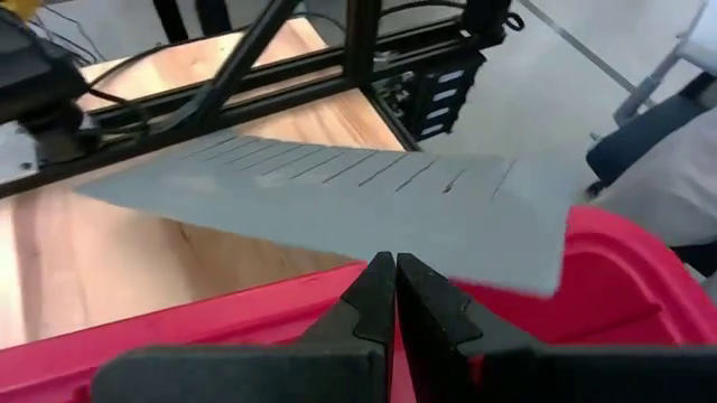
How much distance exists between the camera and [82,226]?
375mm

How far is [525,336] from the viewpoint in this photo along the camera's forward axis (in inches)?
2.37

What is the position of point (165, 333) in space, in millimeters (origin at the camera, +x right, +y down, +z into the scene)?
(-82, 53, 151)

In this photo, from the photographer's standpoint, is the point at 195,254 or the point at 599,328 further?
the point at 195,254

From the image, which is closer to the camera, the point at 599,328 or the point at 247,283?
the point at 599,328

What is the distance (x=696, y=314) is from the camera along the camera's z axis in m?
0.177

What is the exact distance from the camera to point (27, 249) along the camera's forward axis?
358mm

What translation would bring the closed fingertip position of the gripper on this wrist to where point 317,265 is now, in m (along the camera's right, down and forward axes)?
(-0.056, 0.044, 0.267)

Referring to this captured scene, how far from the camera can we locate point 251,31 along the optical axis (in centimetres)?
38.5

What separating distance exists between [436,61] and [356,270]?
47.1 cm

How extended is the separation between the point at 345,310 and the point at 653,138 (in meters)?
1.094

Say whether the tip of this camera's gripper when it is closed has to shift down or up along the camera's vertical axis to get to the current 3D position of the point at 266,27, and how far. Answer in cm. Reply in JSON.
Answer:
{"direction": "up", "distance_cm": 20.7}

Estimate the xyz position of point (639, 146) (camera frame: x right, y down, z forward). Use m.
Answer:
(0.673, -0.144, 0.870)

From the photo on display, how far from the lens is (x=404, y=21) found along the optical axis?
60.5 cm

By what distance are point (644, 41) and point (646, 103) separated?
157.6 centimetres

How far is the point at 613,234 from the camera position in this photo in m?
0.198

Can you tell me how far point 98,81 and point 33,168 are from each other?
0.154 meters

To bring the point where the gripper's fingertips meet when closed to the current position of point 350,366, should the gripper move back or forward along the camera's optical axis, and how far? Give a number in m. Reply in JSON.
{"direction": "back", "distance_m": 0.075}

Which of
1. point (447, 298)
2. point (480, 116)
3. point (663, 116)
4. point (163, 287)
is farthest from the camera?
point (480, 116)

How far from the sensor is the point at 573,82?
6.231 feet

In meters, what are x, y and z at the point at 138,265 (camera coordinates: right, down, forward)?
(-0.223, 0.061, 0.361)

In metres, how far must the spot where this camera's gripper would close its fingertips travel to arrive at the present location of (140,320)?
0.116

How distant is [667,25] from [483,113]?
1622mm

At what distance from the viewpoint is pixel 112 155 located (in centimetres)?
40.8

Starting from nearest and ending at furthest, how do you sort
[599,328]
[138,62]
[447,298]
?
1. [447,298]
2. [599,328]
3. [138,62]

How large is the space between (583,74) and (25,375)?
7.763ft
